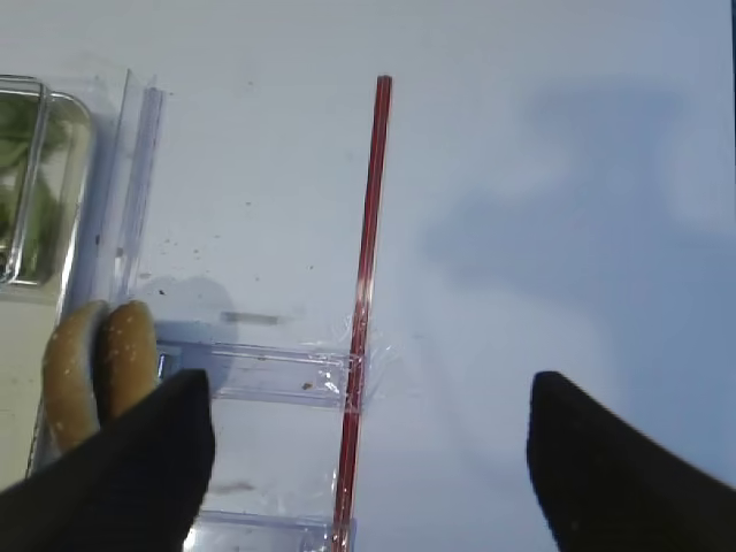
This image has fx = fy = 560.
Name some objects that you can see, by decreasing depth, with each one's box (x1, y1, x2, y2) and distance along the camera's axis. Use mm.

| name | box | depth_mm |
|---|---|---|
| clear plastic container | [0, 71, 163, 473] | 408 |
| clear plastic container | [0, 76, 97, 302] | 393 |
| clear plastic container | [159, 342, 356, 552] | 380 |
| hot dog bun | [95, 301, 158, 421] | 301 |
| hot dog bun | [43, 301, 109, 453] | 285 |

